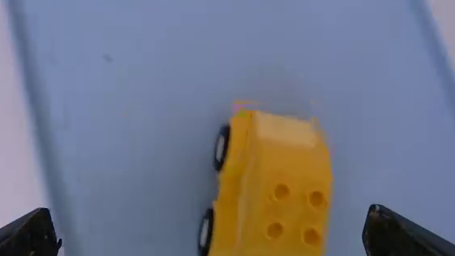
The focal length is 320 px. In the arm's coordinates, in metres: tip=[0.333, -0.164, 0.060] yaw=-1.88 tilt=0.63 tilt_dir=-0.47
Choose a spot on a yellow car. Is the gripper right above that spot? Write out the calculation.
Yellow car: at (272, 202)
Where the gripper would land: (191, 194)
Offset right in the picture ≈ 0.029 m
Offset up in the picture ≈ 0.002 m
Picture right, in the arm's axes = (cos(yaw), sin(yaw)) = (cos(-1.88), sin(-1.88)) = (-0.304, -0.953)
Picture up, in the arm's axes = (-sin(yaw), cos(yaw)) = (0.953, -0.304)
Move = offset right × picture right + offset up × picture up = 0.029 × (-0.304, -0.953) + 0.002 × (0.953, -0.304) = (-0.007, -0.028) m
New position = tip + move = (0.333, -0.164) + (-0.007, -0.028) = (0.326, -0.192) m
Distance to move = √((-0.007)² + (-0.028)²) = 0.029 m
Lined up (within 0.02 m)? 0.029 ≥ 0.02, so no
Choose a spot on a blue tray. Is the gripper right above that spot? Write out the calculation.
Blue tray: at (143, 15)
Where the gripper would land: (191, 194)
Offset right in the picture ≈ -0.031 m
Offset up in the picture ≈ 0.111 m
Picture right, in the arm's axes = (cos(yaw), sin(yaw)) = (cos(-1.88), sin(-1.88)) = (-0.304, -0.953)
Picture up, in the arm's axes = (-sin(yaw), cos(yaw)) = (0.953, -0.304)
Move = offset right × picture right + offset up × picture up = -0.031 × (-0.304, -0.953) + 0.111 × (0.953, -0.304) = (0.115, -0.004) m
New position = tip + move = (0.333, -0.164) + (0.115, -0.004) = (0.448, -0.168) m
Distance to move = √(0.115² + (-0.004)²) = 0.115 m
Lined up (within 0.02 m)? 0.115 ≥ 0.02, so no
